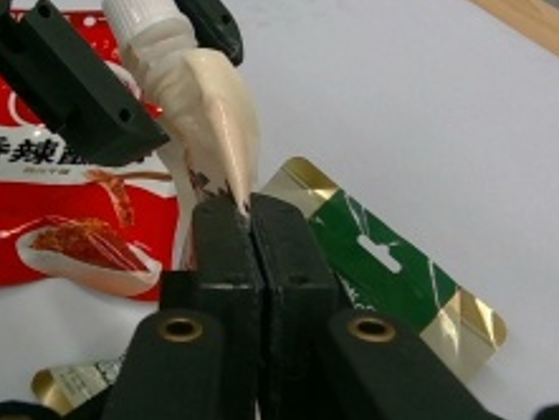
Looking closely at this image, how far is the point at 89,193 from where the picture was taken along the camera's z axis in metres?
0.28

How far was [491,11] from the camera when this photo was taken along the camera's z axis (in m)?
0.49

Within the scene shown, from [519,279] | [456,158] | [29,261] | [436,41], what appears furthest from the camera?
[436,41]

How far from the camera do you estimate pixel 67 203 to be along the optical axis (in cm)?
26.8

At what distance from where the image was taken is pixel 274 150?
0.34 metres

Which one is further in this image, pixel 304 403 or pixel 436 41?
pixel 436 41

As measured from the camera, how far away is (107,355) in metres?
0.25

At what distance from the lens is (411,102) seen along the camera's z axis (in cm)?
38.2

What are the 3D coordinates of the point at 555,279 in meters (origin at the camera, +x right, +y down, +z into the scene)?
(0.139, 0.036, 0.306)

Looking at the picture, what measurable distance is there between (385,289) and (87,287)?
0.476 ft

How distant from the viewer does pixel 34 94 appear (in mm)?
121

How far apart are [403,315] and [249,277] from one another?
196 mm

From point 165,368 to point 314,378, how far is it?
0.02 m

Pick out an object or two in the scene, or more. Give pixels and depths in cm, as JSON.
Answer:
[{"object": "cream spouted pouch", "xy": [216, 135], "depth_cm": 10.5}]

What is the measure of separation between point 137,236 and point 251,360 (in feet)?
0.65

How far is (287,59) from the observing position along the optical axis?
39.8 centimetres

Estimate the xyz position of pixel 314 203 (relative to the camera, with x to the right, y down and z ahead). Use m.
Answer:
(0.016, -0.003, 0.282)

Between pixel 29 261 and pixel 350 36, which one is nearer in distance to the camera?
pixel 29 261
